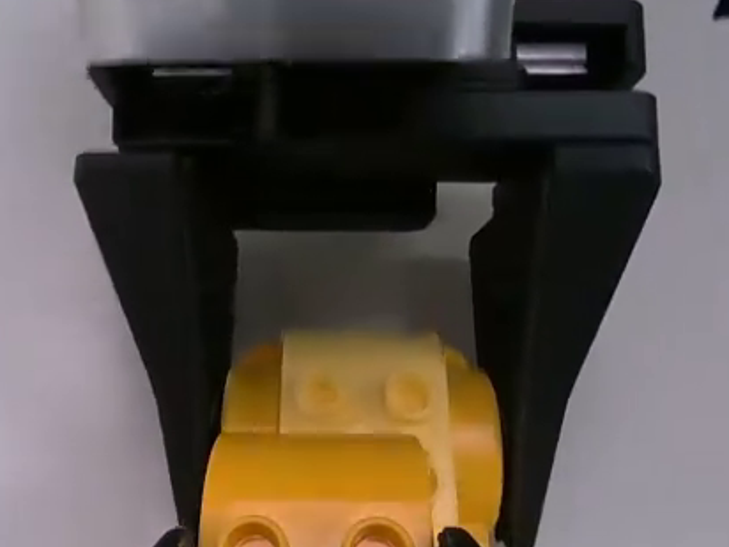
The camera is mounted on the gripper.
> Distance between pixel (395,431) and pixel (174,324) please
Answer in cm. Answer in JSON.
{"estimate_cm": 4.4}
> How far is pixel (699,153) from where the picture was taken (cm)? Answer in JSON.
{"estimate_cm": 22.9}
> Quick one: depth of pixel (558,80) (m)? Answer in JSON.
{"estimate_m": 0.126}
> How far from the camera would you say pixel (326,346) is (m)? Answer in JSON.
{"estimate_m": 0.130}
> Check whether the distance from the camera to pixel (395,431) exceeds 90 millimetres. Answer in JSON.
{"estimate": true}
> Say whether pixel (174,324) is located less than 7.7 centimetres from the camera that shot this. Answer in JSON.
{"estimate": false}
